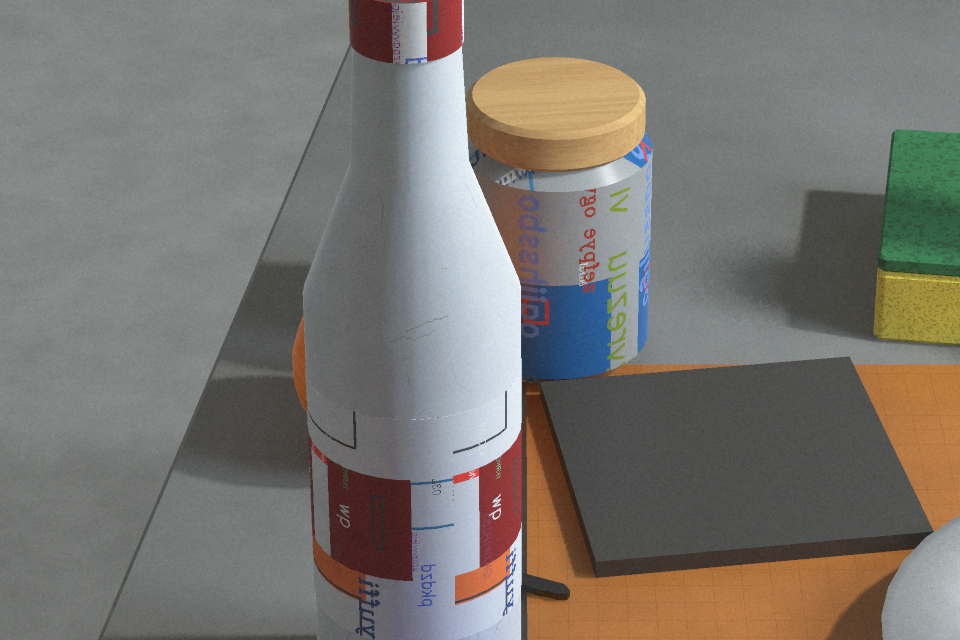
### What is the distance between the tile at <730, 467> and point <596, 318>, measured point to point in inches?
3.0

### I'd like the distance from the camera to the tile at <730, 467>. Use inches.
40.0

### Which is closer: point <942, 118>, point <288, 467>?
point <288, 467>

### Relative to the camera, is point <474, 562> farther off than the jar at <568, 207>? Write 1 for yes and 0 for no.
0

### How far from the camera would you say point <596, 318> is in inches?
41.6

